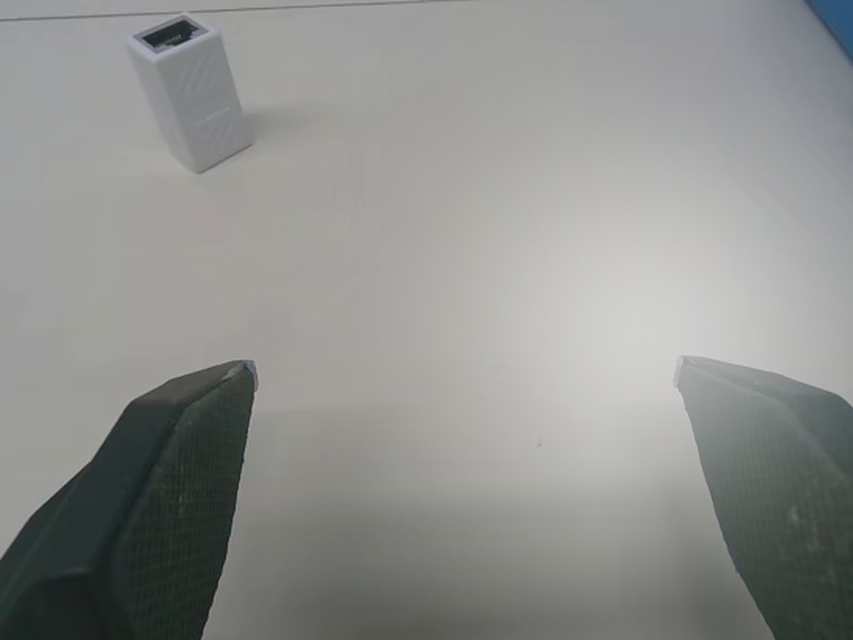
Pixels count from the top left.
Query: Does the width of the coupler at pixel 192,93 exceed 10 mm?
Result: Yep
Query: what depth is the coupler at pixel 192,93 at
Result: Approx. 167 mm
